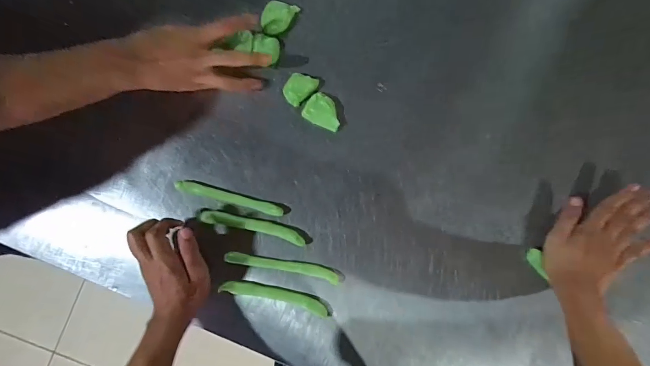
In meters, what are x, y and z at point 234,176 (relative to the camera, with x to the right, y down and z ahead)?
(-0.129, -0.009, 0.495)

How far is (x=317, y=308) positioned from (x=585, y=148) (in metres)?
0.45

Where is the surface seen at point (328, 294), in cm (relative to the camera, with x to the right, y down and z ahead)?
(0.5, 15.7, 48.8)

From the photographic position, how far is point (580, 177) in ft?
1.66

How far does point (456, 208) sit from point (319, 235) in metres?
0.20

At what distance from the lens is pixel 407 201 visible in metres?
0.50

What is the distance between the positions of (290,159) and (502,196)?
31.0 cm

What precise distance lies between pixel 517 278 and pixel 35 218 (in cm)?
67.9

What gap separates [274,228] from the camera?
0.49 metres

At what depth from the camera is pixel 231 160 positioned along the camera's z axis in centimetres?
49.5

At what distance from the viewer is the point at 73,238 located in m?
0.48

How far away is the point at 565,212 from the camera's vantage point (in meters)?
0.48

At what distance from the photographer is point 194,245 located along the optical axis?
427mm

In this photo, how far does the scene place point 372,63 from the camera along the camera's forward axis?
501mm

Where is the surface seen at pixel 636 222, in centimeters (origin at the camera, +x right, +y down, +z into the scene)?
(41.4, 5.3, 46.0)

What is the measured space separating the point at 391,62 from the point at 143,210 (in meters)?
0.41

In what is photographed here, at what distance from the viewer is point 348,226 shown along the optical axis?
0.50m

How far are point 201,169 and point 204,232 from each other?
0.289 feet
